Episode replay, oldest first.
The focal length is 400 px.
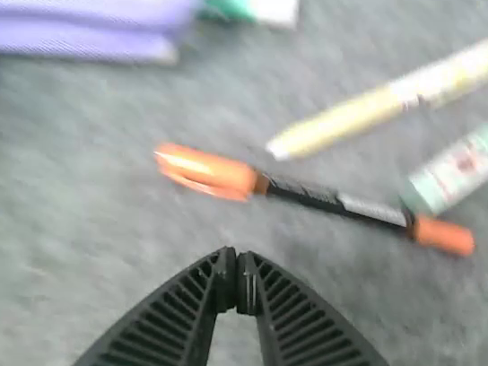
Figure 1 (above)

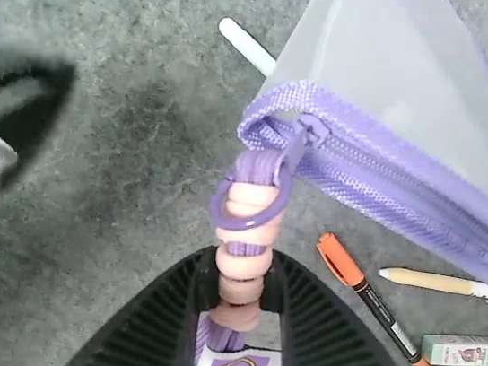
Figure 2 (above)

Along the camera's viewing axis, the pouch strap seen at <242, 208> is 11.1 cm out.
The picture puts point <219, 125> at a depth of 27.7 cm.
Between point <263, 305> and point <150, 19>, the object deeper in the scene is point <150, 19>.
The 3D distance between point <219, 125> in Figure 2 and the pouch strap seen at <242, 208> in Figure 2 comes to 17.3 cm.
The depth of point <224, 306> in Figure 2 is 12.2 cm.
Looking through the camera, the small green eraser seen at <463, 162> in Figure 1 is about 17.6 cm away.
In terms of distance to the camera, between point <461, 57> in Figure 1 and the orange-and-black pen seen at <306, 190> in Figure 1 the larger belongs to point <461, 57> in Figure 1.
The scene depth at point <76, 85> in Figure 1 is 20.6 cm.
